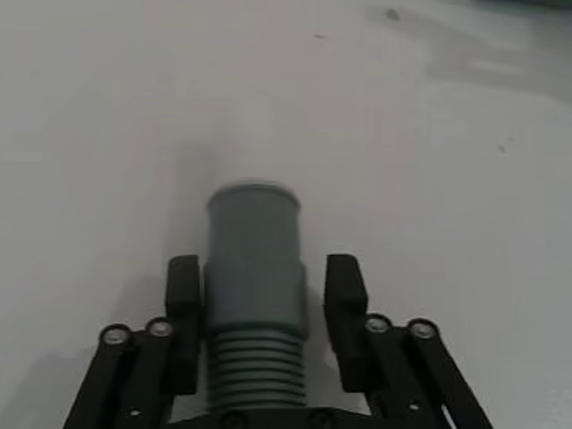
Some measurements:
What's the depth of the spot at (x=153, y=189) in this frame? 0.194 metres
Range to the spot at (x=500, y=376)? 0.167 metres
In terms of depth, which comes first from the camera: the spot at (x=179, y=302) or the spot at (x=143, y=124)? The spot at (x=179, y=302)
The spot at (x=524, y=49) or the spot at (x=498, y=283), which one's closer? The spot at (x=498, y=283)
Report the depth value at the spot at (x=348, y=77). 0.214 metres
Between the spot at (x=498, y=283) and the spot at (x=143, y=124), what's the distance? 0.121 metres
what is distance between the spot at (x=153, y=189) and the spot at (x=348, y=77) 0.077 metres
